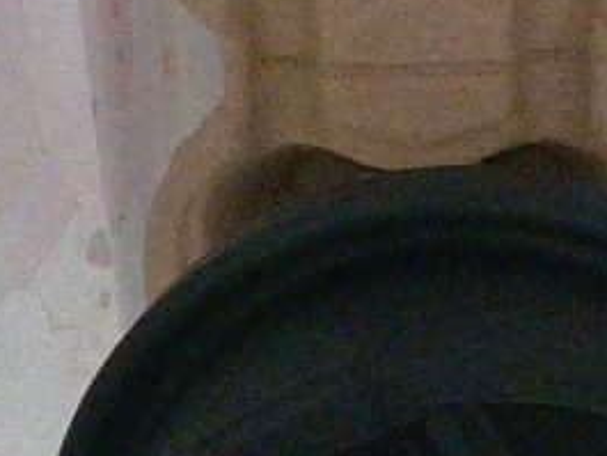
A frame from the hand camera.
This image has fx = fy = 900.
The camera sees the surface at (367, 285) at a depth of 101 millimetres.
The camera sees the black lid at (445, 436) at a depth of 85 millimetres.
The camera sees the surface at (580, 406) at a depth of 81 millimetres.
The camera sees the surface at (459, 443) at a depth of 85 millimetres.
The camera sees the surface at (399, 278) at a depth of 101 millimetres.
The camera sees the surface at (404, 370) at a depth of 85 millimetres.
